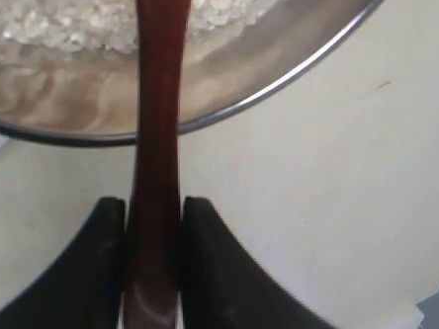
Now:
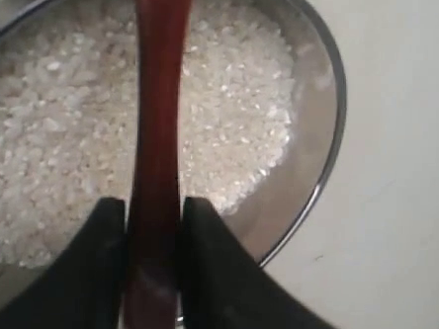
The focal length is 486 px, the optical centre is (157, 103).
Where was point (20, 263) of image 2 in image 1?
[4, 32]
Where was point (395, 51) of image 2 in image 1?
out of view
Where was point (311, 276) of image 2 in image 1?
[374, 107]
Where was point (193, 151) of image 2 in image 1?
out of view
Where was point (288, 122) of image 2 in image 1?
out of view
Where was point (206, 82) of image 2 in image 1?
out of view
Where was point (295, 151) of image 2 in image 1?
out of view
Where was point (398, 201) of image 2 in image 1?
out of view
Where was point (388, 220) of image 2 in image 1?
out of view
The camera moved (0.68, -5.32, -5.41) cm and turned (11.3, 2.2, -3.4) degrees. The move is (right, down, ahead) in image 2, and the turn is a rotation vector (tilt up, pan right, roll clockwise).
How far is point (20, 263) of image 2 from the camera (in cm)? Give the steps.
Same point in image 1: (4, 32)
Lens distortion: small
Without the rotation = (4, 32) rotated by (-11.3, -2.2, 3.4) degrees = (-13, 119)
Disparity in y = 119 - 263 = -144 px
Pixels from centre = 119 - 103 = 16 px
Depth = (focal length * move down - pixels from centre * move ahead) / disparity = (486 * (-5.32) - 16 * (-5.41)) / (-144) = (-2585.52 - (-86.56)) / (-144) = -2498.96 / (-144) = 17.4 cm
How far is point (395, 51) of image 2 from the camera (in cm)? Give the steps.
Same point in image 1: out of view, so can't triangulate
Depth by eye ≈ 25.5 cm
